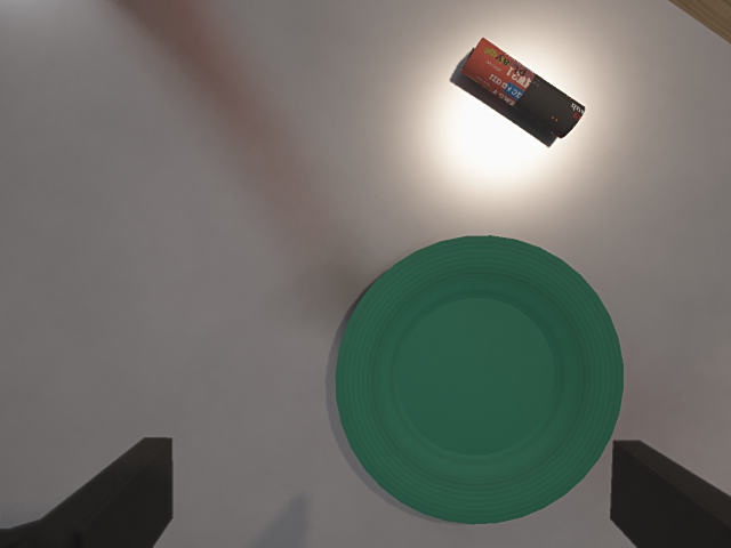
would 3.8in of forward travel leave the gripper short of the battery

yes

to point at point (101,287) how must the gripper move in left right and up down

Approximately 6.1in to the left and 1.1in up.

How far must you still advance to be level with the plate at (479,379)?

That'd be 7.4in.

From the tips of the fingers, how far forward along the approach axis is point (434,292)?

7.2in along the approach axis.

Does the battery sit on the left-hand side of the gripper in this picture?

no

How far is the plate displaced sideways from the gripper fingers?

Looks like 2.5in to the right.

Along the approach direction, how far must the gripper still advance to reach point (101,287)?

Around 7.4in forward.

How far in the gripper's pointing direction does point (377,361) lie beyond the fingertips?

Point (377,361): 7.1in.

